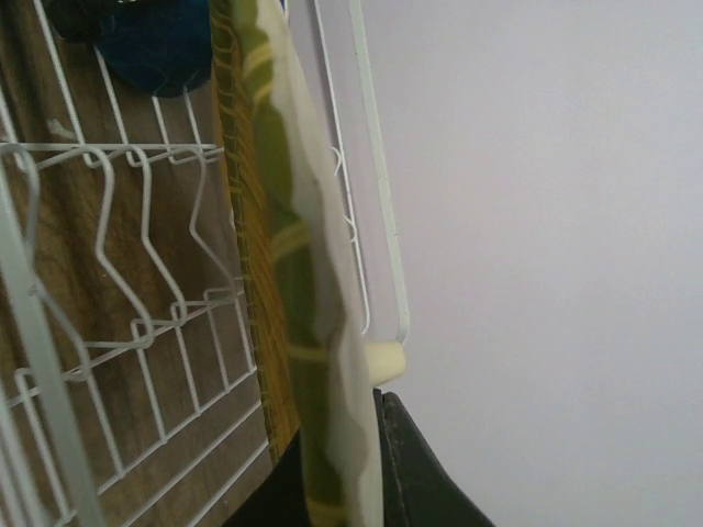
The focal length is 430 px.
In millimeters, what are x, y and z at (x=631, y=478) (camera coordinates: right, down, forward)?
(285, 217, 429)

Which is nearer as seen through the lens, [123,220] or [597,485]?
[123,220]

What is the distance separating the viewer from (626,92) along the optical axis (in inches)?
14.27

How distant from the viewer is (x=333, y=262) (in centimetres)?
6.1

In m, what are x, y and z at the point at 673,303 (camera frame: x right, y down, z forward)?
(0.292, 0.036, 0.382)

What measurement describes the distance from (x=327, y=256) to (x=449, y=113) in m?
0.404

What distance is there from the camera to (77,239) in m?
0.234

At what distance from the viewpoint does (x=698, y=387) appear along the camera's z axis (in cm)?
38.8

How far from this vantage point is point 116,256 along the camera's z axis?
256mm

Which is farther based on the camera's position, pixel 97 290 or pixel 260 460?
pixel 260 460

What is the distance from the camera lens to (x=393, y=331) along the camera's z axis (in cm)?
49.8

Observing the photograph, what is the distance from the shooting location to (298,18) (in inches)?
18.17

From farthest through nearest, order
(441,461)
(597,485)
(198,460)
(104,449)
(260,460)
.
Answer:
(441,461)
(597,485)
(260,460)
(198,460)
(104,449)

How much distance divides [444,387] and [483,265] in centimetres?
15.0

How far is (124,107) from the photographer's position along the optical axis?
0.270 meters

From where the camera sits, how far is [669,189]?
0.365 meters

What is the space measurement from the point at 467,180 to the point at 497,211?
43 mm

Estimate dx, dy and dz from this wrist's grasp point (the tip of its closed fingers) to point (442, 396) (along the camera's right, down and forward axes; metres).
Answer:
(0.105, 0.119, 0.397)

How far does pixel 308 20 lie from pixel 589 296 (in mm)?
406

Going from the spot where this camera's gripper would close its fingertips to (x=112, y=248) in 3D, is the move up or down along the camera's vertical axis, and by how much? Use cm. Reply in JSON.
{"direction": "up", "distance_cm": 4.3}

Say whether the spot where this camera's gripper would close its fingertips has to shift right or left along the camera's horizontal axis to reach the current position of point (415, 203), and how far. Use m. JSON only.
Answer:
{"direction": "right", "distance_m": 0.069}

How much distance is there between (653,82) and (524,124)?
10.2cm

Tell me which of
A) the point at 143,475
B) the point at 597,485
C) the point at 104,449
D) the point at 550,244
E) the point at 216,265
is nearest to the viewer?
the point at 104,449

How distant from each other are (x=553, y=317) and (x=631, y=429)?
0.438 ft

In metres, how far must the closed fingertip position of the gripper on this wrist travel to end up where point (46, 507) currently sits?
0.206

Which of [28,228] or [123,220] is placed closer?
[28,228]

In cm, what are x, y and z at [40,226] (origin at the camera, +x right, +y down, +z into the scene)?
(-15.8, -1.9, 21.7)
